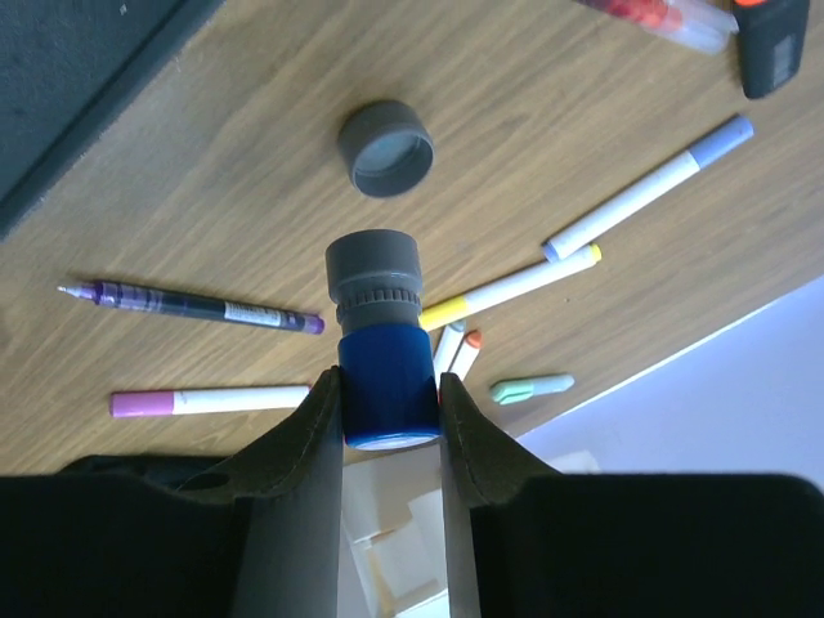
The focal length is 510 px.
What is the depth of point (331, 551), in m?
0.100
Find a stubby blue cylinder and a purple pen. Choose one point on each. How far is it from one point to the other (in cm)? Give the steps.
Stubby blue cylinder: pixel (390, 393), depth ≈ 13.1 cm
Purple pen: pixel (116, 295), depth ≈ 19.8 cm
Gap across the image ≈ 11.5 cm
Depth gap = 19.8 - 13.1 = 6.7 cm
Total distance = √(gap across the image² + depth gap²) = √(11.5² + 6.7²) = 13.3 cm
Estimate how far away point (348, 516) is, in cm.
52.0
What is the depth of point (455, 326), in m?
0.336
